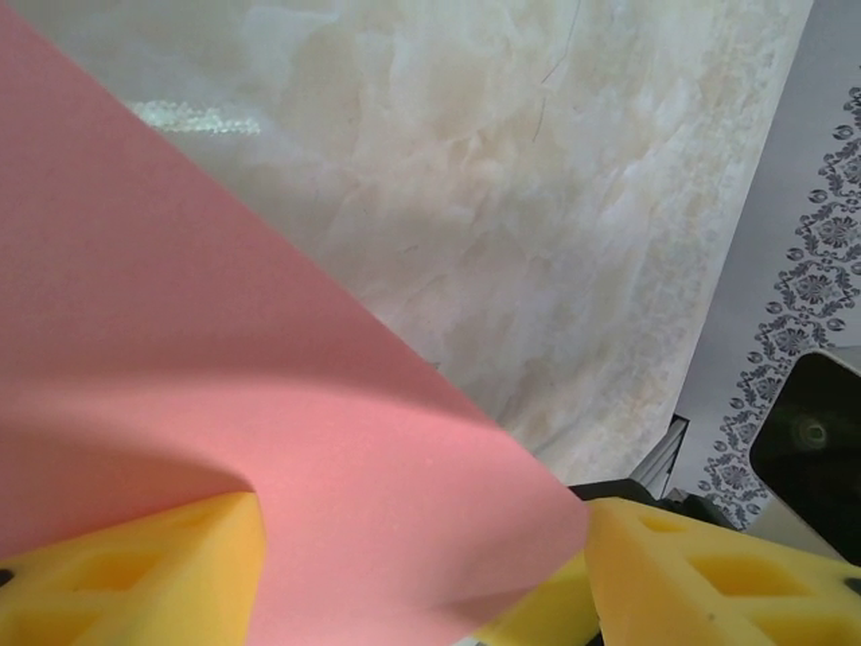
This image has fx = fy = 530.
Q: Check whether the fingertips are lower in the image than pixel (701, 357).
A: Yes.
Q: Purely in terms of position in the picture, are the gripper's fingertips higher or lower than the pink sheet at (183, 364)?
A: The gripper's fingertips are lower in the picture.
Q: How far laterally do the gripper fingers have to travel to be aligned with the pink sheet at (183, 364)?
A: Probably 3.8cm left.
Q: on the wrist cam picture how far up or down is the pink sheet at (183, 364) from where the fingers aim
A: 3.1cm up in the tool frame.
